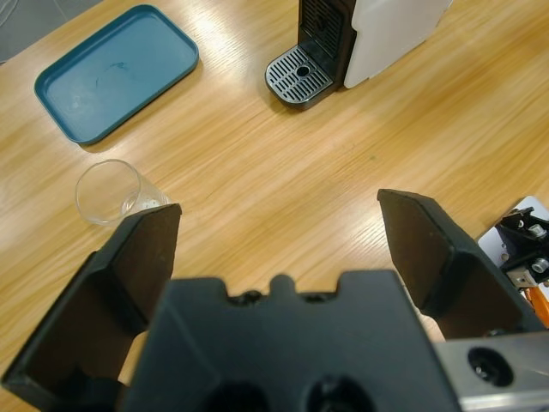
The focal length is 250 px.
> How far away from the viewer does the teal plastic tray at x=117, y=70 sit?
~15.8 in
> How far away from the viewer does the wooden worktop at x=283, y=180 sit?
~14.1 in
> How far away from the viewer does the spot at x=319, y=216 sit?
~13.6 in
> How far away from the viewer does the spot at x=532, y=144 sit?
~14.2 in
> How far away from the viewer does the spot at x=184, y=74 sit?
~15.3 in
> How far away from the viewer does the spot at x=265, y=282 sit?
~12.9 in
